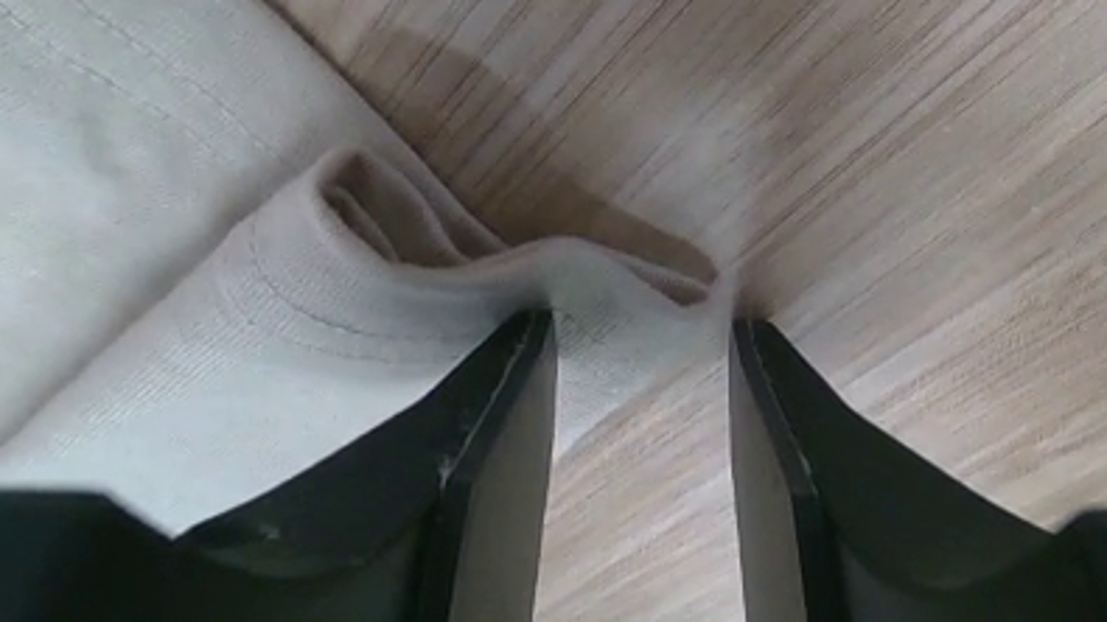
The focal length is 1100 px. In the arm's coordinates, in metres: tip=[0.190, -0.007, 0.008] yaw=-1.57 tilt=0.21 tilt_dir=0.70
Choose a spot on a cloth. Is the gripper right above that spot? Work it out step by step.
Cloth: at (93, 236)
Spot straight below the gripper: (633, 341)
Error right in the image ~ -0.072 m
Error up in the image ~ 0.013 m
Image right, in the arm's axes = (cos(yaw), sin(yaw)) = (cos(-1.57), sin(-1.57)) = (0.001, -1.000)
Image up, in the arm's axes = (-sin(yaw), cos(yaw)) = (1.000, 0.001)
Move = error right * image right + error up * image up = -0.072 * (0.001, -1.000) + 0.013 * (1.000, 0.001) = (0.013, 0.072) m
New position = tip + move = (0.190, -0.007) + (0.013, 0.072) = (0.203, 0.065) m
Length of the move = sqrt(0.013**2 + 0.072**2) = 0.073 m
Lined up (within 0.02 m)? 0.073 >= 0.02, so no
